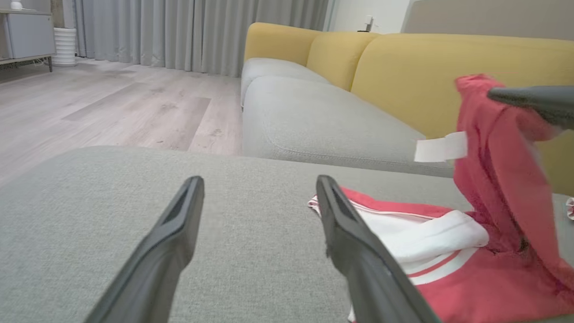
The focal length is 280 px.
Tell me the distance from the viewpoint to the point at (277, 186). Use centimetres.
38.2
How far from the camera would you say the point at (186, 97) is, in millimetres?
2218
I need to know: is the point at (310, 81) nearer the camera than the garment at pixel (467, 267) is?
no
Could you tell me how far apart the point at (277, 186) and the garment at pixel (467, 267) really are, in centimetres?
22.1
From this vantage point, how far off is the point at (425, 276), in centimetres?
25.3
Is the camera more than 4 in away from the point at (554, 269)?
yes
